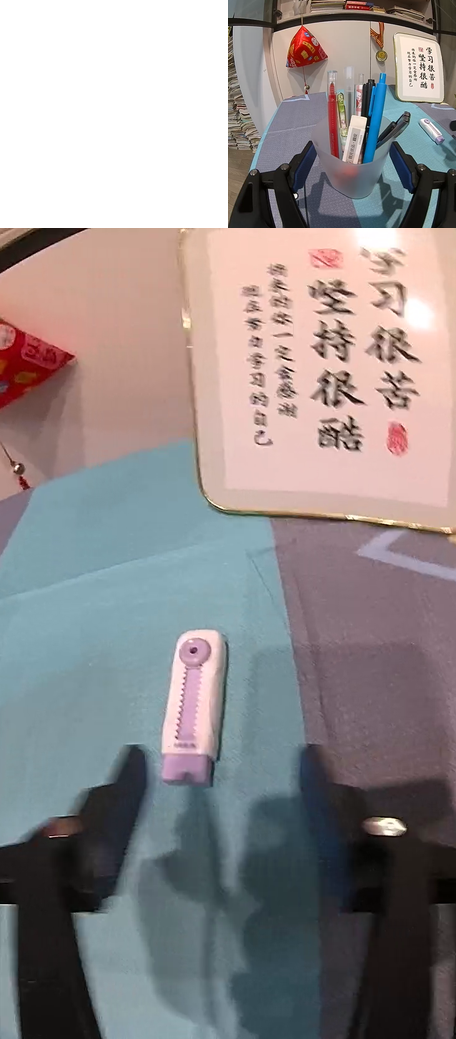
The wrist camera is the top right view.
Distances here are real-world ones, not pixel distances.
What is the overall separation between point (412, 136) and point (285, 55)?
2.081 ft

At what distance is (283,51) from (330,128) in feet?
1.90

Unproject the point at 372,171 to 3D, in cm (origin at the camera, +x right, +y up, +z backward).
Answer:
(2.5, -5.0, -9.1)

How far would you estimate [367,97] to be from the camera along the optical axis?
109 mm

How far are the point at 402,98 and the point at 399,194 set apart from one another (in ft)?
0.94

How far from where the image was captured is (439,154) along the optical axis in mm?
154

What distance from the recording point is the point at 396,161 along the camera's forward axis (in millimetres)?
88

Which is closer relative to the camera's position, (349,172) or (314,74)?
(349,172)

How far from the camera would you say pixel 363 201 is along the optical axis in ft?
0.39

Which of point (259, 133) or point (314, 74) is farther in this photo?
point (259, 133)

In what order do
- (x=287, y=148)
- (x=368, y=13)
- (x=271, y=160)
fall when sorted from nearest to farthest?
1. (x=271, y=160)
2. (x=287, y=148)
3. (x=368, y=13)

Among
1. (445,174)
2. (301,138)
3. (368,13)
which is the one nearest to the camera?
(445,174)

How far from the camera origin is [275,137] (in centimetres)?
23.3

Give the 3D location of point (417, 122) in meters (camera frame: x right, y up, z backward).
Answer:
(0.180, -0.022, -0.241)

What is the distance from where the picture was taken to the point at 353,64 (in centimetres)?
58.3

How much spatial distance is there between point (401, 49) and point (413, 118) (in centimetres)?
22.8

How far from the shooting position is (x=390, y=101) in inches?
13.35

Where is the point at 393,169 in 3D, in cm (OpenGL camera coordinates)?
(7.6, -8.6, -15.4)

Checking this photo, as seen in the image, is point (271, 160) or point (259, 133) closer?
point (271, 160)

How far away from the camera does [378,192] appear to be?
12.7 cm

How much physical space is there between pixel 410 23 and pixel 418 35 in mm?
92

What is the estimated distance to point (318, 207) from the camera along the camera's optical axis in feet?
0.38
